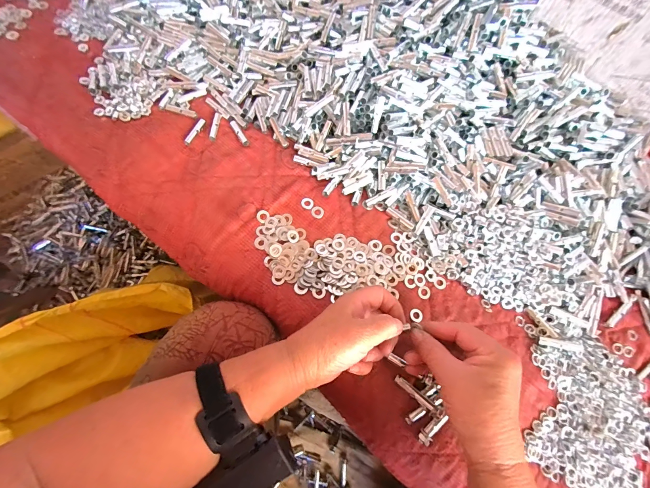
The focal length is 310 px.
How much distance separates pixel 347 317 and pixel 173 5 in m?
0.511

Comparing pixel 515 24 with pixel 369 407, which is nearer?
pixel 369 407

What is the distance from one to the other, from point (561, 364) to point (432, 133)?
12.65 inches

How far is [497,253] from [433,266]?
80 millimetres

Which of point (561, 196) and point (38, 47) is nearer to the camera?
point (561, 196)

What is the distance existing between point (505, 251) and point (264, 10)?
499 millimetres

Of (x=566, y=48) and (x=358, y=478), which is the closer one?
(x=566, y=48)

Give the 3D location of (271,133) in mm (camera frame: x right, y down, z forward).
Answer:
(-76, -157, 436)

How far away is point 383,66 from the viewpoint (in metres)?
0.412

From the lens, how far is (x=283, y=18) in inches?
18.46

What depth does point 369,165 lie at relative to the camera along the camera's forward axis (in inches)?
16.49

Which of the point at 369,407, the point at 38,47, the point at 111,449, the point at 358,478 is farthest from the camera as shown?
the point at 358,478

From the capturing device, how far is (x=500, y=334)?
0.359 metres

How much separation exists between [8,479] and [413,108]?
1.686ft

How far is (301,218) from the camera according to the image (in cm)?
38.9

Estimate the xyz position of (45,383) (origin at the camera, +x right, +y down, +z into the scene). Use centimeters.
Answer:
(-36.7, 18.2, 40.1)

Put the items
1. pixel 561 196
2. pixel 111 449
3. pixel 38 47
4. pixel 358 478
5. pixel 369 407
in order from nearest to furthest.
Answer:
pixel 111 449 < pixel 369 407 < pixel 561 196 < pixel 38 47 < pixel 358 478

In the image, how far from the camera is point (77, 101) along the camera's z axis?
1.349ft

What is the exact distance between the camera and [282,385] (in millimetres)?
263

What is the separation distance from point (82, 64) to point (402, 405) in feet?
2.047

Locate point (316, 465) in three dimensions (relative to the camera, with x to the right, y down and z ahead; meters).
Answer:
(-0.017, 0.455, 0.629)

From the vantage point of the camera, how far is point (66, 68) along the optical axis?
434 millimetres

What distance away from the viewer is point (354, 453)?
0.626m
